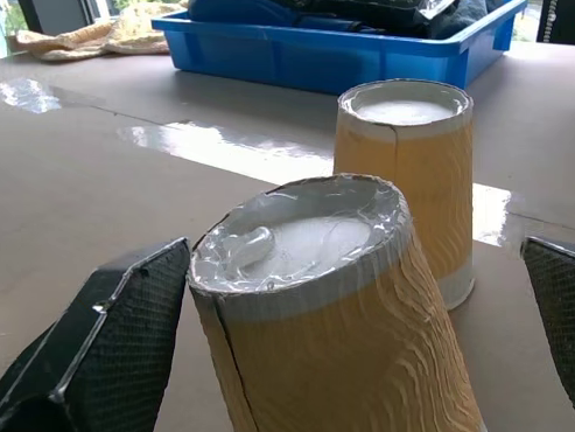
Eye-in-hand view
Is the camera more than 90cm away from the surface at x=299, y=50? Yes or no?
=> No
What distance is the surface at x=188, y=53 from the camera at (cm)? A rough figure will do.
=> 51
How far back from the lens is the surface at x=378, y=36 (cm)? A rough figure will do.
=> 34
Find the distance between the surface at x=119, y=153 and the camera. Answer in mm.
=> 354
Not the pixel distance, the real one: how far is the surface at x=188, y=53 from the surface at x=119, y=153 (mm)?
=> 201
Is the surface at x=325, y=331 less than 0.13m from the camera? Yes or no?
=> Yes
